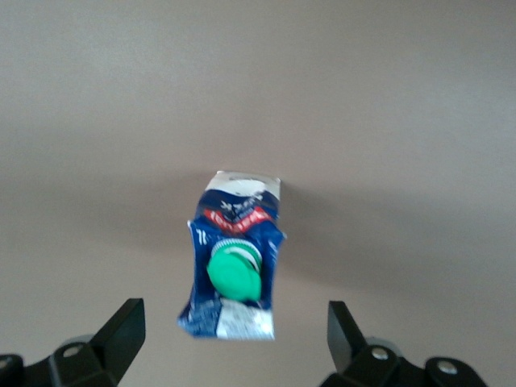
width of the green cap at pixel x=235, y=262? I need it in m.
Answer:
0.031 m.
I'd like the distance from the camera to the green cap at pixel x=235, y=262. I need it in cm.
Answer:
17.6 cm.
